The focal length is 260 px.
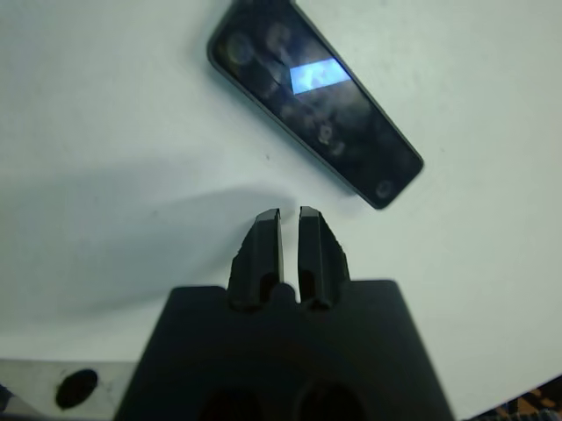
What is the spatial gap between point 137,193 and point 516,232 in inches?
8.75

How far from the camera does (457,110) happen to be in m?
0.117

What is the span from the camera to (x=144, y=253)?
11.7cm

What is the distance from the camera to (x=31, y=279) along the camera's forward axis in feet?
0.363

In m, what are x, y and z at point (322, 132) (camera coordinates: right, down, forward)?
(0.012, -0.034, 0.095)

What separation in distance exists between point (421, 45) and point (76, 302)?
0.187 metres

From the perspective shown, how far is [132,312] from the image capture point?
5.20 inches

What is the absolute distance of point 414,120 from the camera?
115mm

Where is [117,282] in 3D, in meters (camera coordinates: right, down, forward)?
(-0.081, 0.027, 0.122)

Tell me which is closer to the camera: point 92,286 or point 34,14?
point 34,14

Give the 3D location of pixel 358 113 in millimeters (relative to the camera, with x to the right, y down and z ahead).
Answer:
(25, -40, 94)

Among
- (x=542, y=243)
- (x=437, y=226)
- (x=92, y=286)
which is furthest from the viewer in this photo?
(x=542, y=243)

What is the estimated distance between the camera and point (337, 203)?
0.418 feet

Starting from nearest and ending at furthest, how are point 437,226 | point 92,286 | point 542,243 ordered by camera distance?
1. point 92,286
2. point 437,226
3. point 542,243

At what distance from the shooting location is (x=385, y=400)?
0.138ft

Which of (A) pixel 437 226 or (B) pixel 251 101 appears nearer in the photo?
(B) pixel 251 101

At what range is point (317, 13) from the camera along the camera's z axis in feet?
0.287

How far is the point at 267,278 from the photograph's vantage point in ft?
0.252

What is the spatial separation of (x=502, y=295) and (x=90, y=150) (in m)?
0.279

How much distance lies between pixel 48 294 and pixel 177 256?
60 millimetres

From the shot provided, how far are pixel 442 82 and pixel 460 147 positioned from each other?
35 millimetres

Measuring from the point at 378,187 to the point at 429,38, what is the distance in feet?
0.195

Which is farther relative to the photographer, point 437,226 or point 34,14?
point 437,226
